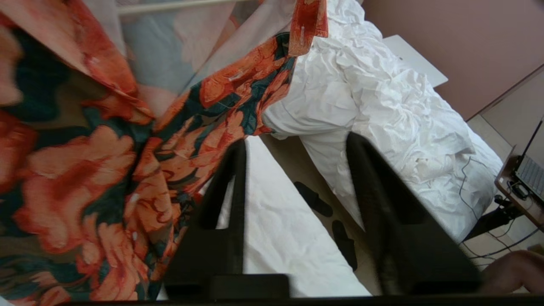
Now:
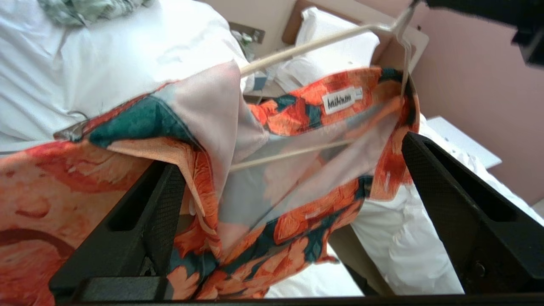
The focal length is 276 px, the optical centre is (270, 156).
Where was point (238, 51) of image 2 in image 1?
out of view
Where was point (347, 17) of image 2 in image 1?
out of view
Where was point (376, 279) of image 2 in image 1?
[326, 193]
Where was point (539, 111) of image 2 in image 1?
[487, 28]
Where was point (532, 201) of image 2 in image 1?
[469, 117]
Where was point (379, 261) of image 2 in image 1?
[329, 176]
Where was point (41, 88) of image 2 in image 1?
out of view
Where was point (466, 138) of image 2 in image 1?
[419, 57]
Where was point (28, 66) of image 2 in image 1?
out of view
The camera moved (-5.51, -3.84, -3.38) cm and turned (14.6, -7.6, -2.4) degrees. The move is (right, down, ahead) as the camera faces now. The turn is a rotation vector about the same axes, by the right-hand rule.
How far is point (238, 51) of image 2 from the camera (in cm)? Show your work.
Match in image 1: out of view, so can't triangulate
Depth ~ 125.3 cm
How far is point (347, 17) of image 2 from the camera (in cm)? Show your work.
Match in image 1: out of view, so can't triangulate
Depth ~ 212.5 cm
